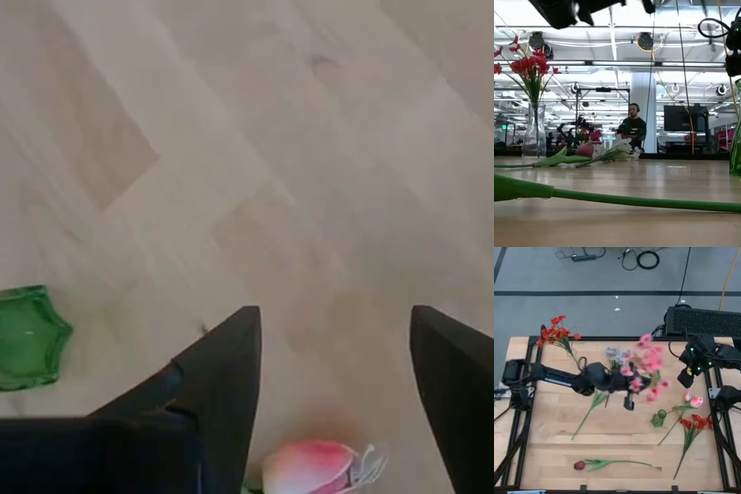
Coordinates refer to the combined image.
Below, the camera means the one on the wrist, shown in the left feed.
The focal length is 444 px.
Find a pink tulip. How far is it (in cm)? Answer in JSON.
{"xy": [313, 465], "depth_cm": 19.8}
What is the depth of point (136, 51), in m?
0.258
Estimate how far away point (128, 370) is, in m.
0.251
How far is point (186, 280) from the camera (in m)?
0.246
